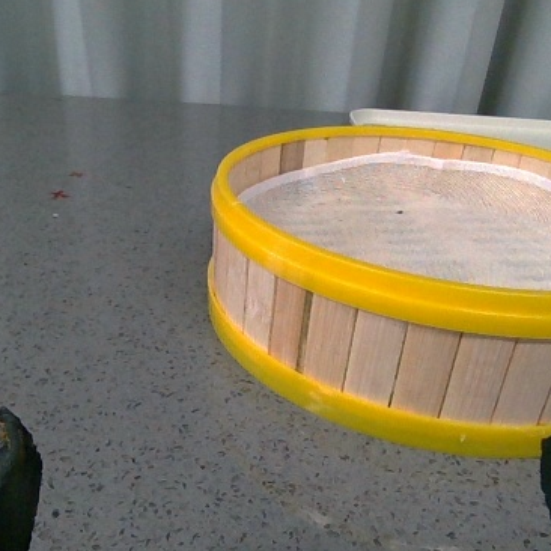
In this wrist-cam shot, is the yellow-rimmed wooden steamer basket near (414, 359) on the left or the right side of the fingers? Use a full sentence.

With respect to the fingers, the yellow-rimmed wooden steamer basket near (414, 359) is located on the right.

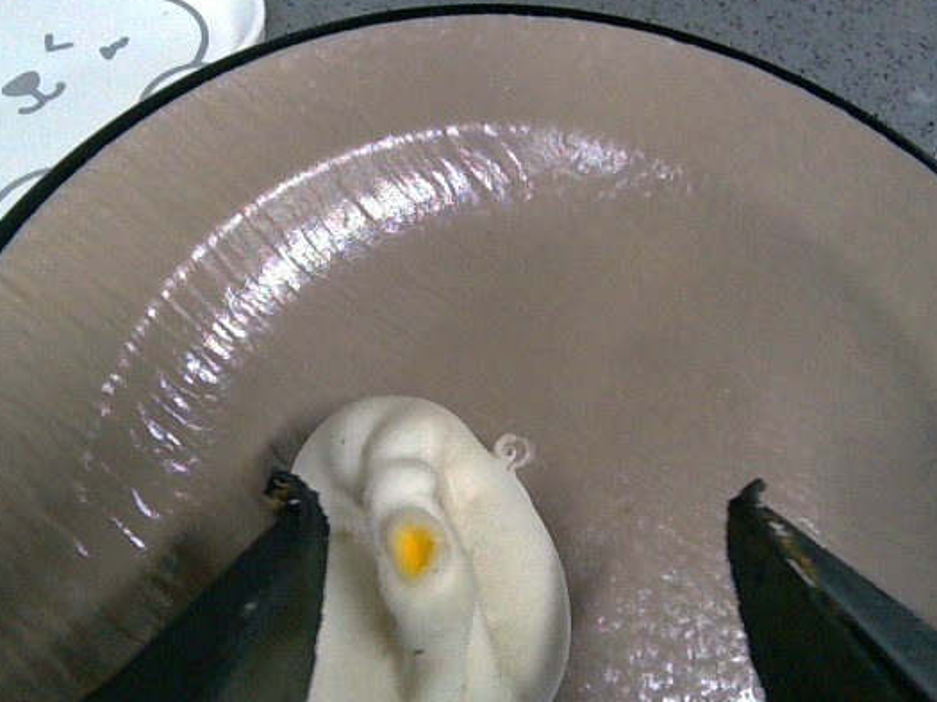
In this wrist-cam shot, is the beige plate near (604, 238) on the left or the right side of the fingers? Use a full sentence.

With respect to the fingers, the beige plate near (604, 238) is located on the right.

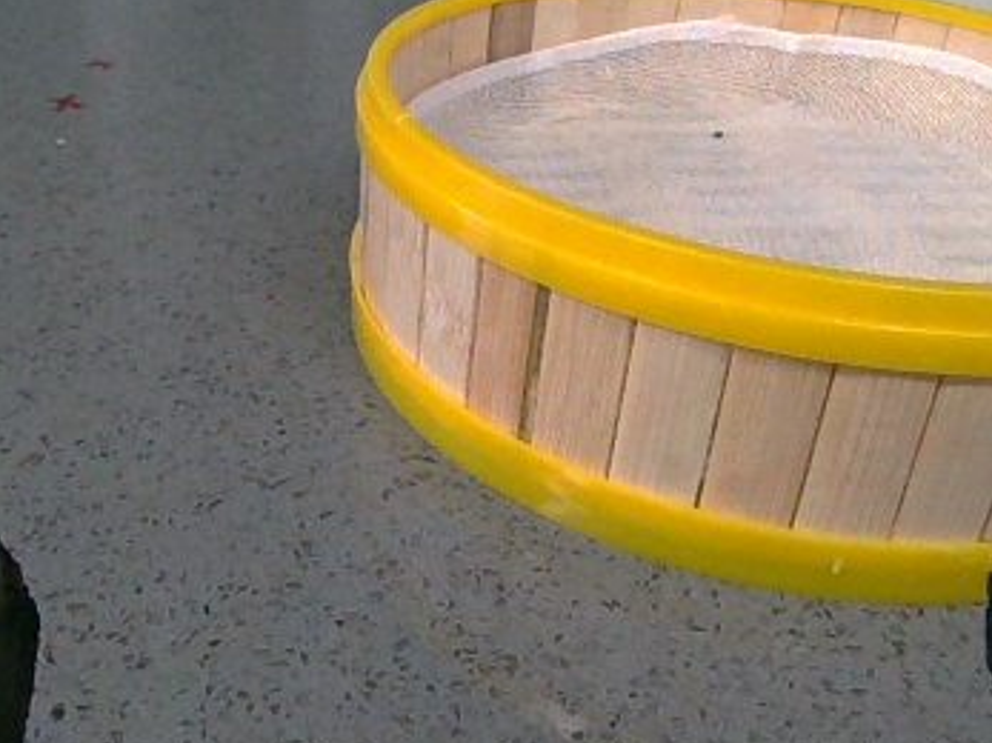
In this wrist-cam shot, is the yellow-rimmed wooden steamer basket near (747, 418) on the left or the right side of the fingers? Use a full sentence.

With respect to the fingers, the yellow-rimmed wooden steamer basket near (747, 418) is located on the right.

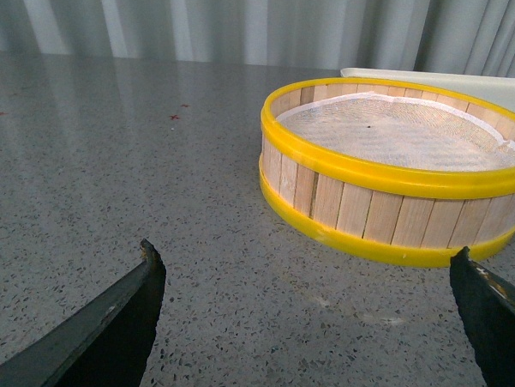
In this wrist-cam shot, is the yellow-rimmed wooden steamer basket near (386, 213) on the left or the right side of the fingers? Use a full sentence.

With respect to the fingers, the yellow-rimmed wooden steamer basket near (386, 213) is located on the right.

